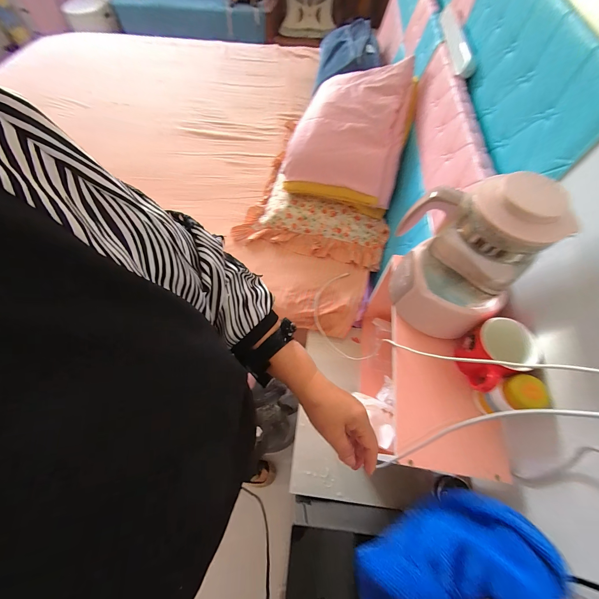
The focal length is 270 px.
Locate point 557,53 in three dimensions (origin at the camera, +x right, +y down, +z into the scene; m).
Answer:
(0.403, -0.384, 0.420)

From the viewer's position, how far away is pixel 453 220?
389 mm

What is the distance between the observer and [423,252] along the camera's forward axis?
19.08 inches

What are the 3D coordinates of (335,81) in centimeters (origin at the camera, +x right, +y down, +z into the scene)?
(12.7, -75.7, 93.5)

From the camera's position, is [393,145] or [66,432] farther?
[393,145]

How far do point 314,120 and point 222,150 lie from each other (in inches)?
23.33

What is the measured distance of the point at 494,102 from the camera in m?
0.566

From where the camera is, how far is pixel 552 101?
1.376ft

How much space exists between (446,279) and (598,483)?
0.304 metres

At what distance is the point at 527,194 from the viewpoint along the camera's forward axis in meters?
0.318

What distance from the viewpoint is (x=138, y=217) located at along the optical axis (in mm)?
191

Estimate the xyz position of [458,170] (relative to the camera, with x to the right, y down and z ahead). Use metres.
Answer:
(0.351, -0.285, 0.592)

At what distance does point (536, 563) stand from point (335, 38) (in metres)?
1.972

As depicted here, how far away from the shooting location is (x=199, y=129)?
1334 millimetres

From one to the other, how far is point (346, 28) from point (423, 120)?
1053 mm

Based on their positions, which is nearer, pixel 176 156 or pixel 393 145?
pixel 393 145

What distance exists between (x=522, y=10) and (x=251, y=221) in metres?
0.824

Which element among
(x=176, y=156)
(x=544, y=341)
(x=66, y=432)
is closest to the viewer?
(x=66, y=432)

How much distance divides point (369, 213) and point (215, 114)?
1.066 m

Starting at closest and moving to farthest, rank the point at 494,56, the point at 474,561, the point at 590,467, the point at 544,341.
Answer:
the point at 474,561 → the point at 590,467 → the point at 544,341 → the point at 494,56

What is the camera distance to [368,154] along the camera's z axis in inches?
31.84

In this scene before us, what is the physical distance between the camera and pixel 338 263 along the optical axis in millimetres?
919

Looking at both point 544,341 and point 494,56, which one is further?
point 494,56
